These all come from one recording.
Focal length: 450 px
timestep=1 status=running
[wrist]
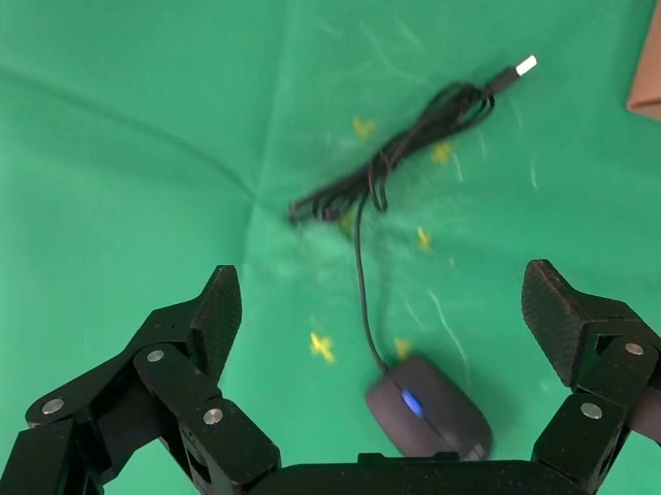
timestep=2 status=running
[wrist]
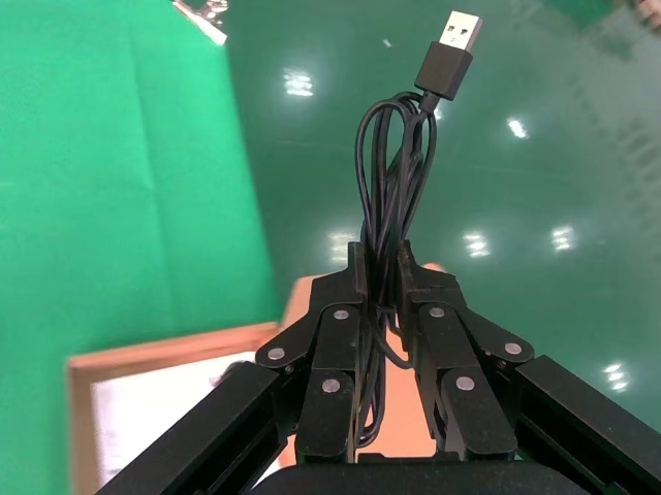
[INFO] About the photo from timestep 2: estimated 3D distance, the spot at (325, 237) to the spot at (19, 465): 37.0 cm
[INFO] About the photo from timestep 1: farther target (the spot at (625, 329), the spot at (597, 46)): the spot at (597, 46)
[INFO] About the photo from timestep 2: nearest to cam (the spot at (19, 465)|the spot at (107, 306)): the spot at (19, 465)
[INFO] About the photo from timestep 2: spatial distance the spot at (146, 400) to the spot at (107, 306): 9.3 cm
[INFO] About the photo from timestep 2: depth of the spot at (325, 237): 57.6 cm
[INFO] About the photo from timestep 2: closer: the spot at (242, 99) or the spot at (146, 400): the spot at (146, 400)
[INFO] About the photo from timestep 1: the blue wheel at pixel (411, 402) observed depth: 30.8 cm
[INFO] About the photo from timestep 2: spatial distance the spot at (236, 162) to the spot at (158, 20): 21.7 cm
